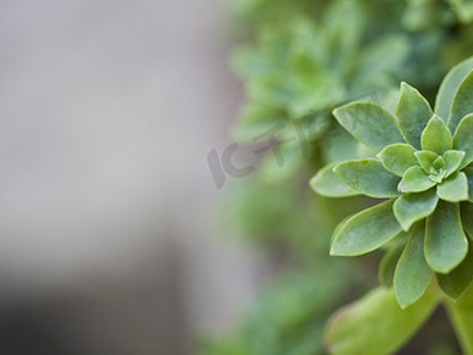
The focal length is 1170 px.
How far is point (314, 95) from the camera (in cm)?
36.3
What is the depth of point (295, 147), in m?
0.357
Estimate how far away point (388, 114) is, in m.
0.286
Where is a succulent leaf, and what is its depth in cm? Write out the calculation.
Position in the image: (365, 230)
Endpoints: (329, 252), (393, 216)
Size in the image = √((393 - 329)² + (252 - 216)²) = 73 px
Actual size ≈ 1.7 cm
Distance = focal length · actual size / size in the image = 1170 · 1.7 / 73 = 27.2 cm
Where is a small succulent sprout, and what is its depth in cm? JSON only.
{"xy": [440, 186], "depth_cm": 27.4}
